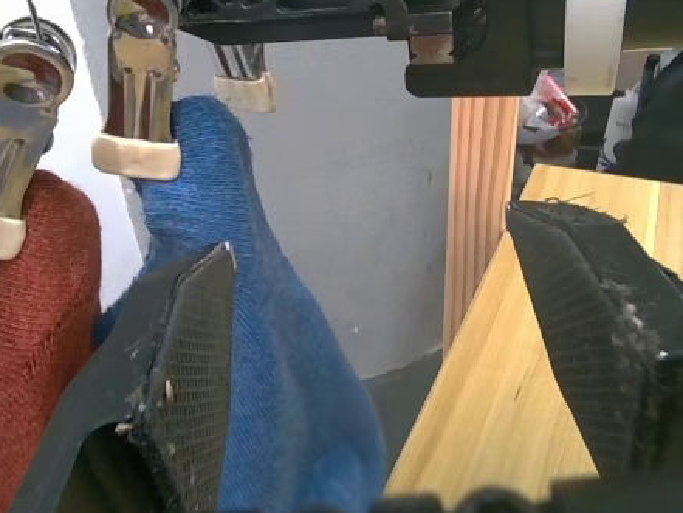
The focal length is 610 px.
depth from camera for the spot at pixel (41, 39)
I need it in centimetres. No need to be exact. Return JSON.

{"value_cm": 10}

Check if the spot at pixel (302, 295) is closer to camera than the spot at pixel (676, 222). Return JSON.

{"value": true}

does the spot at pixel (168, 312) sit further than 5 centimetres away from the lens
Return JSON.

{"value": true}

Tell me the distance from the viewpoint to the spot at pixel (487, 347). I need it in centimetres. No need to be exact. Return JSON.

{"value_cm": 35}

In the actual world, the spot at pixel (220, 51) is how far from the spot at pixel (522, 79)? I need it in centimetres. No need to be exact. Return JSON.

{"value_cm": 7}

